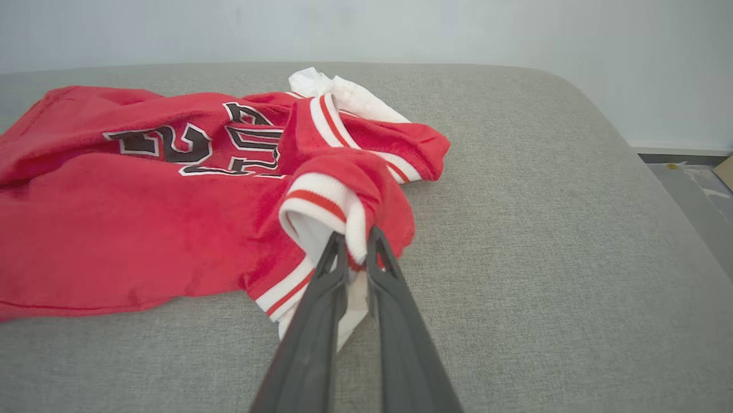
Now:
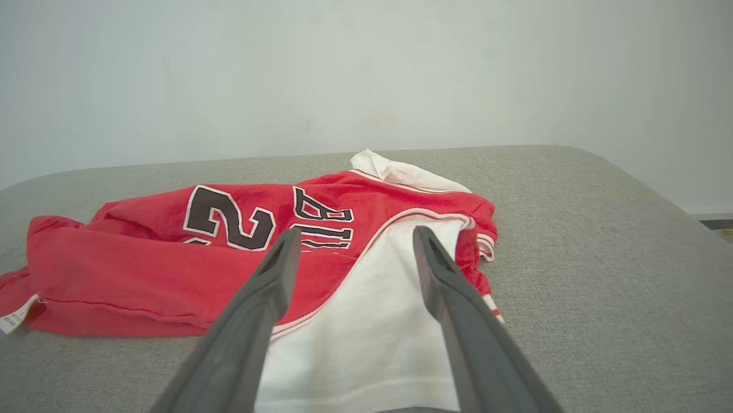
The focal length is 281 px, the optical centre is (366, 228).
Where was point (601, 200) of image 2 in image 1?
[567, 153]
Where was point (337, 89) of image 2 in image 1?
out of view
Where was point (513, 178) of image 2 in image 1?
[478, 118]
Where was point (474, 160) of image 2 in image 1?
[438, 87]
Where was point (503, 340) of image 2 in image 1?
on the gripper
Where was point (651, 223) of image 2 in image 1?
[612, 185]
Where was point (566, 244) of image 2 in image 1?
[519, 212]
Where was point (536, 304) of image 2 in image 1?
[473, 289]
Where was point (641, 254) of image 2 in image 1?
[593, 226]
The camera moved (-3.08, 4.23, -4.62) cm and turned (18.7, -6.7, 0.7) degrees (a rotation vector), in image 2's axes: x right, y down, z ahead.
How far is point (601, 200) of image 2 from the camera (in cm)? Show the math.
In image 1: (567, 153)
Lens distortion: small
Without the rotation = (567, 153) rotated by (-18.7, 6.7, -0.7) degrees = (612, 241)
Parallax in y = 241 − 200 = 41 px
Pixels from centre = 241 − 228 = 13 px
Depth = (focal length × move down − pixels from centre × move ahead) / parallax = (281 × 4.23 − 13 × (-4.62)) / 41 = (1188.63 − (-60.06)) / 41 = 1248.69 / 41 = 30.5 cm
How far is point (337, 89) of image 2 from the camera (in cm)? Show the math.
In image 1: out of view, so can't triangulate
Estimated depth ≈ 57.2 cm
